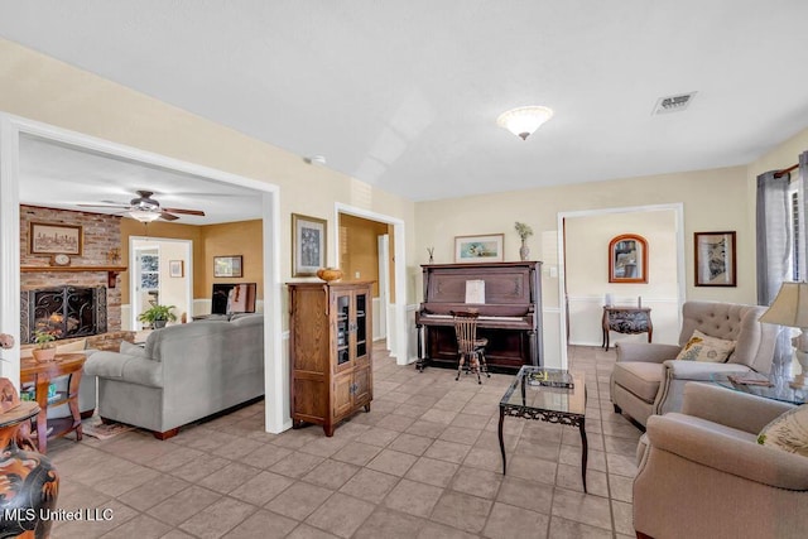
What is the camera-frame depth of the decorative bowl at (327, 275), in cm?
328.6
